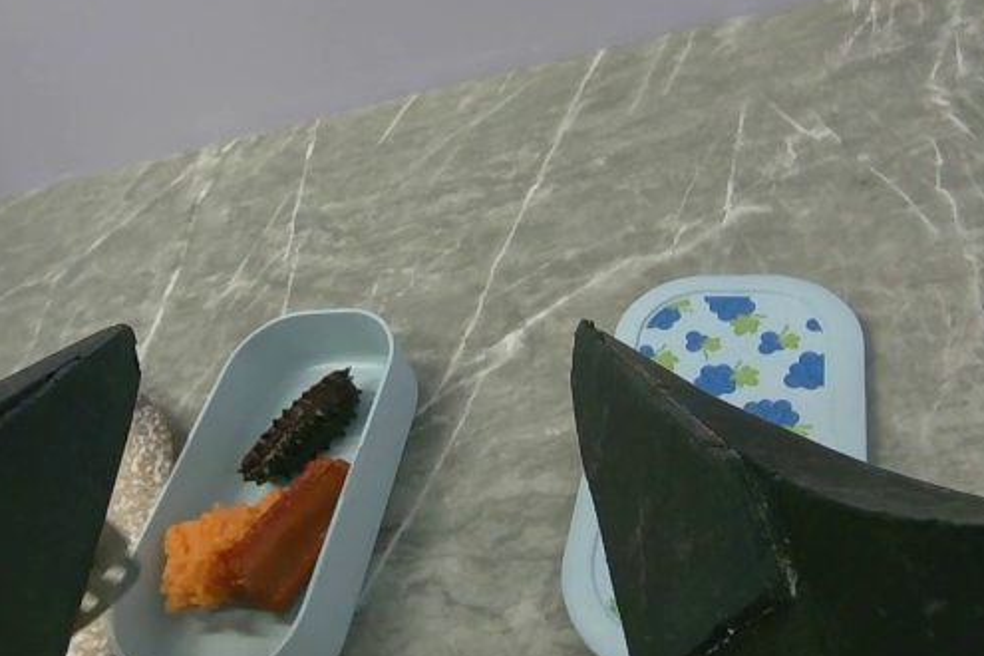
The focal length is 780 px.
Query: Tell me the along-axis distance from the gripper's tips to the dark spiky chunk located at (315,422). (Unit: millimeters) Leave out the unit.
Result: 101
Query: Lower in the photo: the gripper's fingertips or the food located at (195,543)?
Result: the food located at (195,543)
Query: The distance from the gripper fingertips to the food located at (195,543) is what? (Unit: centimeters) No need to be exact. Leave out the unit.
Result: 24
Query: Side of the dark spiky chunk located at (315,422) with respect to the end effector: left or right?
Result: left
